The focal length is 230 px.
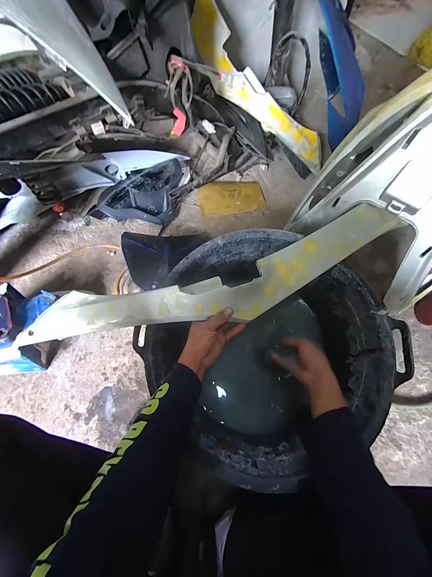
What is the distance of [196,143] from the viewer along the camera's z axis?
846 mm

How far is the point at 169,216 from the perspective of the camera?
0.762 meters

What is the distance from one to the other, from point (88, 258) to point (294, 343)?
657 mm

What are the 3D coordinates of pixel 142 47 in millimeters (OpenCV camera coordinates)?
(-134, -437, 422)

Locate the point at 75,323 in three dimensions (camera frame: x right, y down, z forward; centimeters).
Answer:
(-25.8, 6.3, 42.5)

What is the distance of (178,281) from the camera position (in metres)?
0.522

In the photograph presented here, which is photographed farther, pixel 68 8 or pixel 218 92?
pixel 218 92

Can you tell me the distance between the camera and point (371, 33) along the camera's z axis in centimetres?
105.1

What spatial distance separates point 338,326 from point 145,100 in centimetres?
63.6

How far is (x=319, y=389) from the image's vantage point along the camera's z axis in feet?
1.298

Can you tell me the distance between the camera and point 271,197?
823 millimetres

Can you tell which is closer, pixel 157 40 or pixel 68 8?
pixel 68 8

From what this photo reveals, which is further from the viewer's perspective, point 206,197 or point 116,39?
point 206,197

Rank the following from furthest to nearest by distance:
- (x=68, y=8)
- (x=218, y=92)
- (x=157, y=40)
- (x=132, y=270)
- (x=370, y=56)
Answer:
(x=370, y=56)
(x=218, y=92)
(x=132, y=270)
(x=157, y=40)
(x=68, y=8)

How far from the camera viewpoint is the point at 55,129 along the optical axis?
1.360 ft

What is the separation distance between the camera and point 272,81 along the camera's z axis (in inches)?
30.33

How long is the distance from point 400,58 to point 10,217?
5.513ft

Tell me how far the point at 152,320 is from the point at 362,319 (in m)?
0.413

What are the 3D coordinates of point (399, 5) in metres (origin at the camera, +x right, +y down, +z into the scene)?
(0.932, -1.436, 1.177)

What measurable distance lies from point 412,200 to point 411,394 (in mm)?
460

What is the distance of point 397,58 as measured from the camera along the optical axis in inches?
40.11

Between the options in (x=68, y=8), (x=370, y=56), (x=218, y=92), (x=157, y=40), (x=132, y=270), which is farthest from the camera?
(x=370, y=56)

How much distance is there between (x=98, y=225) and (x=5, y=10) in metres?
0.510
